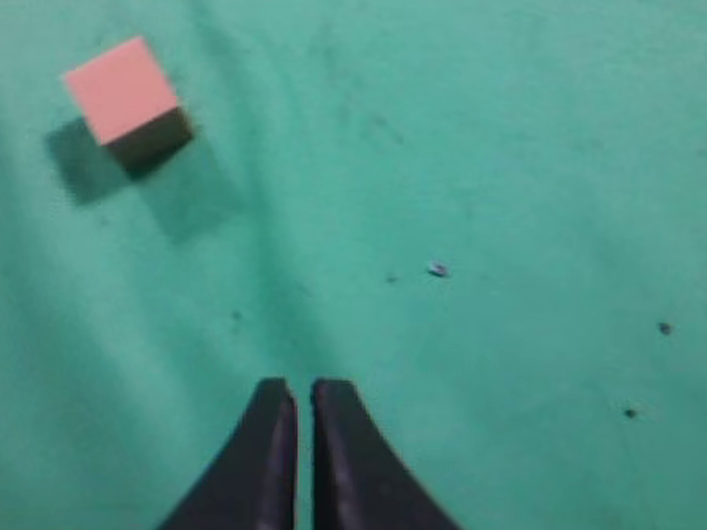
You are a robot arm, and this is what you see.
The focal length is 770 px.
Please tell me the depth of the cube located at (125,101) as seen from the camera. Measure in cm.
26.1 cm

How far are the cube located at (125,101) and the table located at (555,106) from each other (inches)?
6.3 in

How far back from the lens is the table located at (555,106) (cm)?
29.7 cm

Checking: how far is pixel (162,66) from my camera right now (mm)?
296 mm

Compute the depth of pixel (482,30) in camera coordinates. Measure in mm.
303 mm

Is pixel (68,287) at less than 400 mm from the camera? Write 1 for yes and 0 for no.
1

